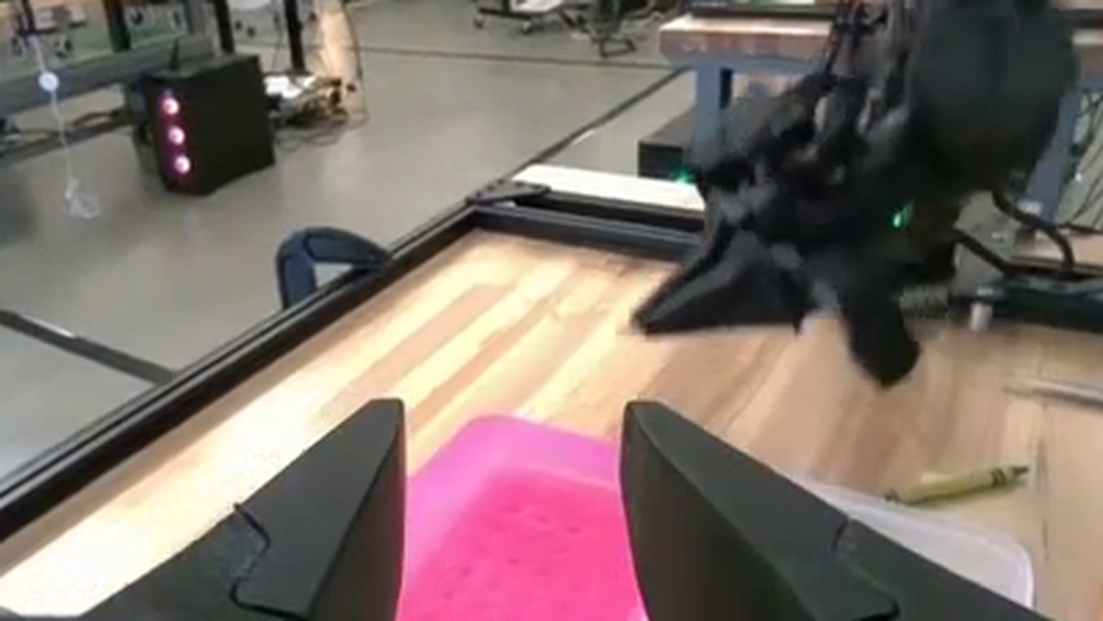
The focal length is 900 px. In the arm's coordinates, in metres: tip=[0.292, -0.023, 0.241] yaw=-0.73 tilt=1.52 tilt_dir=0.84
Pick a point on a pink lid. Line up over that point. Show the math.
Pink lid: at (505, 578)
Where the gripper would land: below the image
Offset right in the image ≈ 0.011 m
Offset up in the image ≈ 0.256 m
Image right, in the arm's axes = (cos(yaw), sin(yaw)) = (cos(-0.73), sin(-0.73)) = (0.745, -0.667)
Image up, in the arm's axes = (-sin(yaw), cos(yaw)) = (0.667, 0.745)
Move = offset right × image right + offset up × image up = 0.011 × (0.745, -0.667) + 0.256 × (0.667, 0.745) = (0.179, 0.183) m
Goal = tip + move = (0.292, -0.023) + (0.179, 0.183) = (0.471, 0.160) m
Length of the move = √(0.179² + 0.183²) = 0.256 m
Lined up before moving (within 0.02 m)? 0.256 ≥ 0.02, so no
